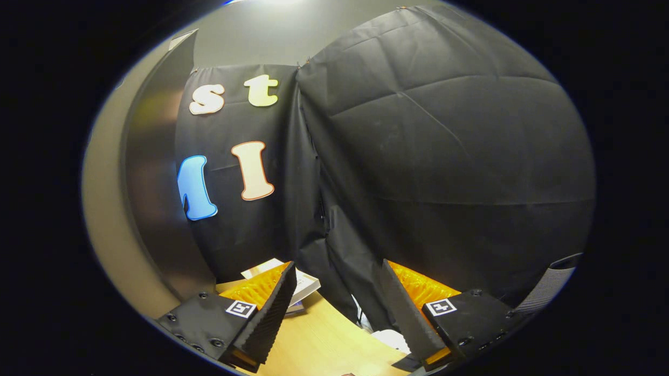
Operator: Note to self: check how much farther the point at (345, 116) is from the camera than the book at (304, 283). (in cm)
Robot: 16.0 centimeters
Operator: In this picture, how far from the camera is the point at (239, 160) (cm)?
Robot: 70.2 centimeters
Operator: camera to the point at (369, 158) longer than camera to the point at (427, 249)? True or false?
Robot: true
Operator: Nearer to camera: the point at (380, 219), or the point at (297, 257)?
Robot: the point at (380, 219)
